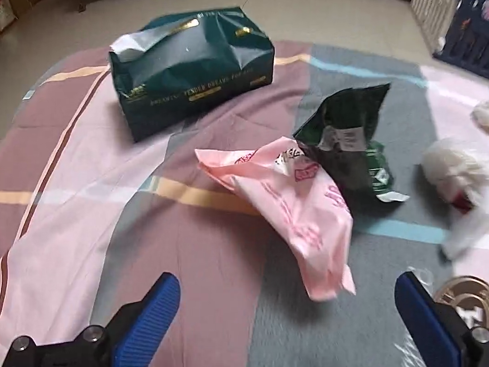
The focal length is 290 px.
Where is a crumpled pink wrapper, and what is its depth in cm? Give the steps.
Position in the image: (293, 206)
Edge pixels: (271, 225), (329, 176)
Apparent size = sqrt((329 - 271)**2 + (225 - 176)**2) = 76 px
Physical size ~ 4.5 cm
Distance from the camera = focal length * physical size / apparent size = 290 * 4.5 / 76 = 17.2 cm
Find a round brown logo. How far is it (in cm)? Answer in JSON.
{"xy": [471, 304], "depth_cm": 18.7}
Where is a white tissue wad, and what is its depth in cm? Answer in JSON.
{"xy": [461, 173], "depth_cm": 19.2}
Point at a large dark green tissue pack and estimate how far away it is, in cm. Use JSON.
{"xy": [191, 70], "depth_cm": 22.3}
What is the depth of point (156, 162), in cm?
22.4
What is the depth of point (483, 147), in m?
0.27
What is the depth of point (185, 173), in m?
0.22
